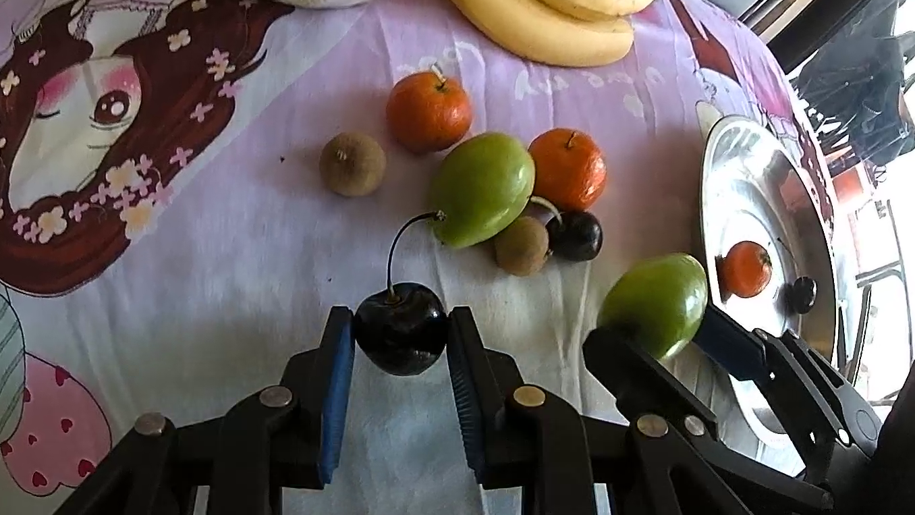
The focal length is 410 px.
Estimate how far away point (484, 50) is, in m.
0.22
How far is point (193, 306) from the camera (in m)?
0.14
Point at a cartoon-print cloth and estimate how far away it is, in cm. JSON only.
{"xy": [103, 229], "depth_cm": 14.5}
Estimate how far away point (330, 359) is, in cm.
9.6
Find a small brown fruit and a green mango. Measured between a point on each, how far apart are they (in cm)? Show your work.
Small brown fruit: at (351, 162), depth ~ 15.9 cm
Green mango: at (482, 186), depth ~ 15.5 cm
Difference in the image plane ~ 5.1 cm
Depth difference = 15.9 - 15.5 = 0.4 cm
Total distance = sqrt(difference in the image plane**2 + depth difference**2) = sqrt(5.1**2 + 0.4**2) = 5.1 cm
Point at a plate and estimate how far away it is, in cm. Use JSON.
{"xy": [737, 153], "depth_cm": 23.6}
